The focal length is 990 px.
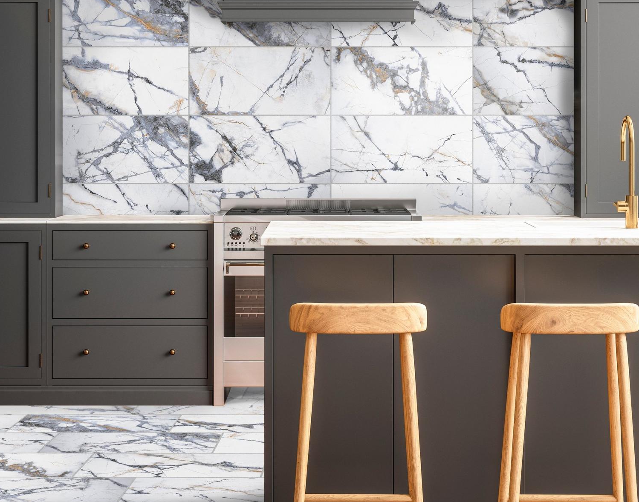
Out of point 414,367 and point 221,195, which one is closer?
point 414,367

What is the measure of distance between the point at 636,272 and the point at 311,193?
98.8 inches

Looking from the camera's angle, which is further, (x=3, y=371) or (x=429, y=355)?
(x=3, y=371)

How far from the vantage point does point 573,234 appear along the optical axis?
3.14 meters

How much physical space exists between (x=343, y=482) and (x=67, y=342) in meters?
2.23

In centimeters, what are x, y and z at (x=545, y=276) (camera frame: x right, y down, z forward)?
(72, 8, 317)

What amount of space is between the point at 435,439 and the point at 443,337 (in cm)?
32

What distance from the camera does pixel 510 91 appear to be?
529 centimetres

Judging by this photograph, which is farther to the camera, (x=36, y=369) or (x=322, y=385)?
(x=36, y=369)

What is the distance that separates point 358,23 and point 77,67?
5.05 ft

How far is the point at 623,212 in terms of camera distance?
477 centimetres

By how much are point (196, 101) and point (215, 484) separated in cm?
227

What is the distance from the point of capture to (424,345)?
10.5 feet

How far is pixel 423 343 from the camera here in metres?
3.19

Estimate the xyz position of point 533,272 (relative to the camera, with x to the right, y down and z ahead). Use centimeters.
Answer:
(68, 7, 316)

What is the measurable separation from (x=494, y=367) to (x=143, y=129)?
284 centimetres

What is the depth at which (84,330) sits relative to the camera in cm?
501

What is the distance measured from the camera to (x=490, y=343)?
3189mm

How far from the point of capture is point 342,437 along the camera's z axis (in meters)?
3.23

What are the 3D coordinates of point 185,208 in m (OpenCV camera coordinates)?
(-0.73, -0.24, 5.41)

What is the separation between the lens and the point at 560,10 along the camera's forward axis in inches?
205
